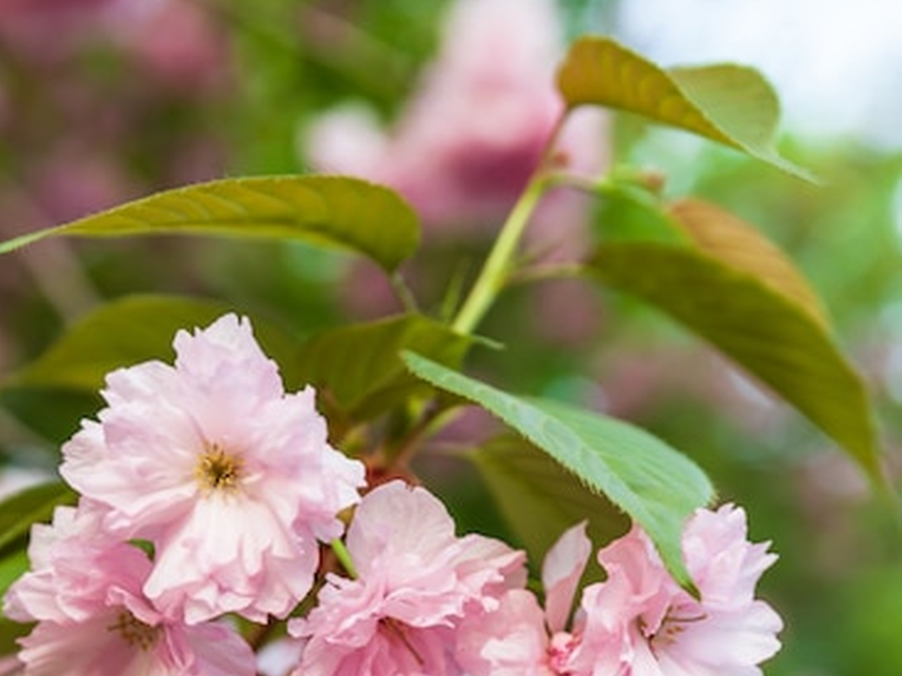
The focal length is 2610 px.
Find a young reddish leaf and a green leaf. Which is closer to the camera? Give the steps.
Young reddish leaf: at (750, 333), depth: about 43.1 cm
Green leaf: at (264, 217), depth: about 38.3 cm
Compare the depths: 38.3 < 43.1
Answer: green leaf
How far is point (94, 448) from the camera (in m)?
0.339
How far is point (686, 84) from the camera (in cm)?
39.4
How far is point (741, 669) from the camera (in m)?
0.350
